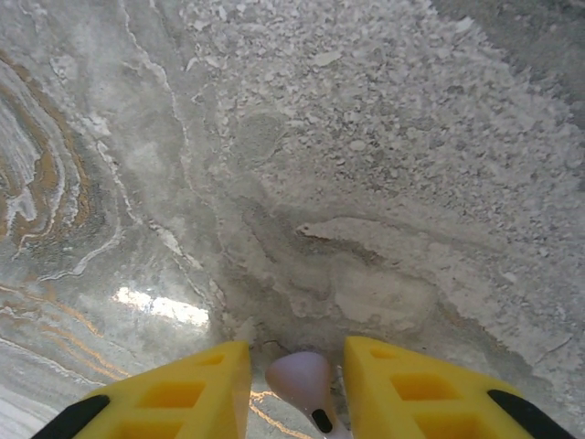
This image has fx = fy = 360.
Query: Please tell me the depth of pixel (433, 161) as seen from the camera. In millimeters, please. Roughly is fine. Answer in JSON.
Result: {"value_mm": 81}
Query: Depth to pixel (506, 301), please. In millimeters, please. Roughly is fine. Answer in JSON.
Result: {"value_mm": 86}
Query: What's the spatial distance between pixel (506, 301) and the marble table seen at (384, 165) (millimeters)? Roughly is fine. Answer in JSON.
Result: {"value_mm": 45}
Query: Compute the depth of pixel (482, 369) in camera coordinates. In millimeters, please. Roughly is fine. Answer in JSON.
Result: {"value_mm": 91}
